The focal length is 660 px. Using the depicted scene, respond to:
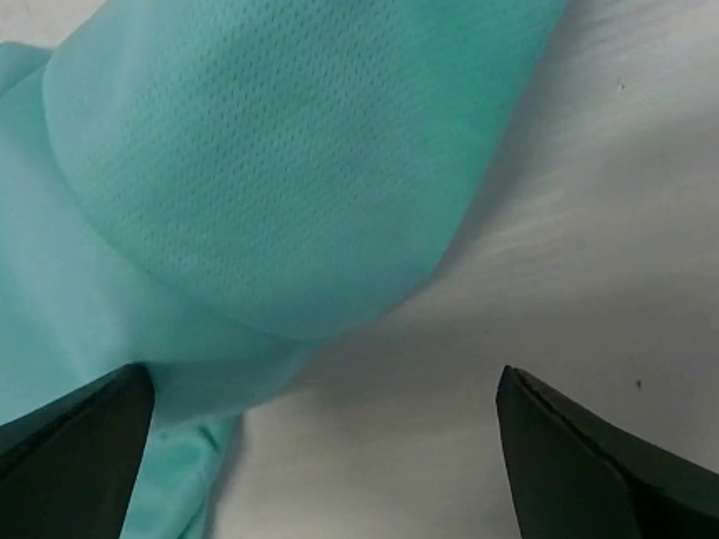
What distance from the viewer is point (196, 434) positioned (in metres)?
0.201

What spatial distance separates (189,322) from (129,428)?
1.03 inches

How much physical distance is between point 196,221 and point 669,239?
0.109 m

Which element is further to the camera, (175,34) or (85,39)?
(85,39)

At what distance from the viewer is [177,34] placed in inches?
4.74

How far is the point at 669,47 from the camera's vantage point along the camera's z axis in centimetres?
14.6

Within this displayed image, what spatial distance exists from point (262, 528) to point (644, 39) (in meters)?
0.178

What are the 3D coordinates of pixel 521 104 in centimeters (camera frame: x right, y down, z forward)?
(3.8, -3.9, 15.7)

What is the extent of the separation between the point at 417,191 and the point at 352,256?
0.020 m

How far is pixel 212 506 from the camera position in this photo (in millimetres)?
213

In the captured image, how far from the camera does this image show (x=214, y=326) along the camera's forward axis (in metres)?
0.146

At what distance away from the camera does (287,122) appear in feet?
0.412

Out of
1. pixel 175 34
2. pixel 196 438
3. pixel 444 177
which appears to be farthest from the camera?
pixel 196 438

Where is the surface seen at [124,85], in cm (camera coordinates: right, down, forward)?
(-4.6, -3.5, 12.8)

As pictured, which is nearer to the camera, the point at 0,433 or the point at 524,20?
the point at 0,433

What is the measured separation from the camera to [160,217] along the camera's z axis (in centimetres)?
13.2

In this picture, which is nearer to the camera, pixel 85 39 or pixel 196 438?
pixel 85 39

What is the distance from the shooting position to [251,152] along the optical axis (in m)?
0.127

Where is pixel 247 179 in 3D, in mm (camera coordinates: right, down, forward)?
(-22, -18, 129)

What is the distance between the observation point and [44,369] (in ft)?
0.634

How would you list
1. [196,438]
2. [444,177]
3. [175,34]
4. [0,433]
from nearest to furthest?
[0,433], [175,34], [444,177], [196,438]

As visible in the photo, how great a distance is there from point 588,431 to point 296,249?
0.220 ft

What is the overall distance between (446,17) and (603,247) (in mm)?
69
